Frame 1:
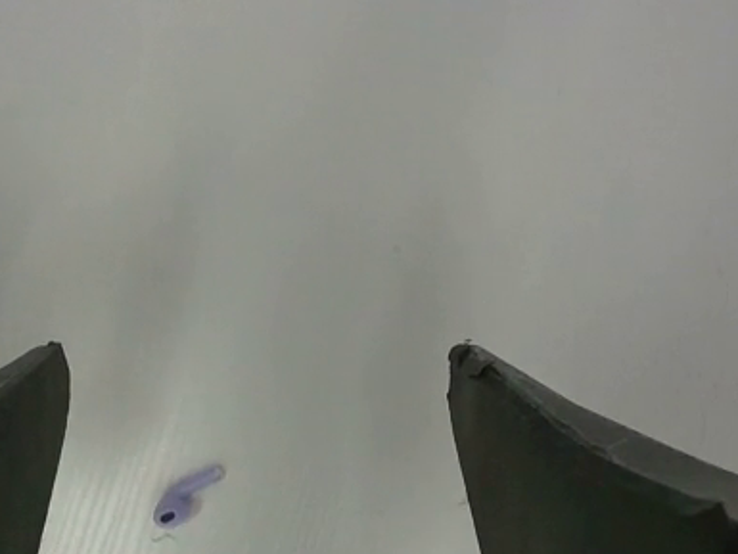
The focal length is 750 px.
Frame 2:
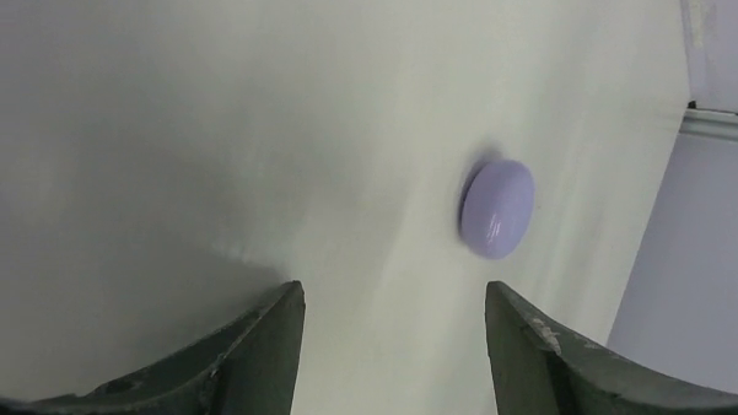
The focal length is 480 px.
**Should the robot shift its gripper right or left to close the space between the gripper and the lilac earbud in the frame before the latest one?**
left

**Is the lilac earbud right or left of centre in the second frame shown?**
right

